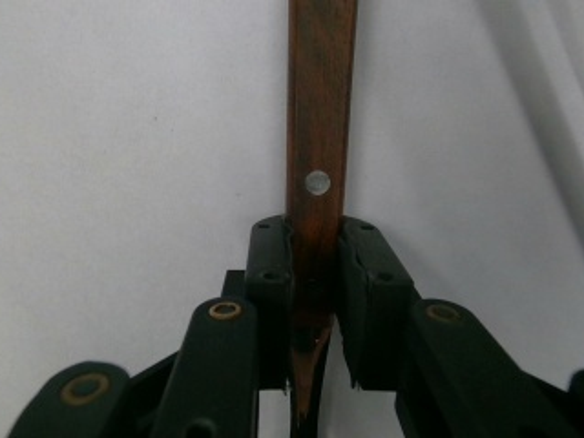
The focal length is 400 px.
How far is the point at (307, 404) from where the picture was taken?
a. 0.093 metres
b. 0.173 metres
a.
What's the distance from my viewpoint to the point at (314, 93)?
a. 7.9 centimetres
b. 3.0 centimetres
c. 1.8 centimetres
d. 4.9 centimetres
a.
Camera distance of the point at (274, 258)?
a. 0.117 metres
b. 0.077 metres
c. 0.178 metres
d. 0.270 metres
b.
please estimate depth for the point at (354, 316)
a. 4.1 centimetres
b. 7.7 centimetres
b.
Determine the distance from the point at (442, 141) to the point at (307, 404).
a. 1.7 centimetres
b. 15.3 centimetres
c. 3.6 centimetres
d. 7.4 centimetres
d.
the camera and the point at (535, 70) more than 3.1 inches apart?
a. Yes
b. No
a.
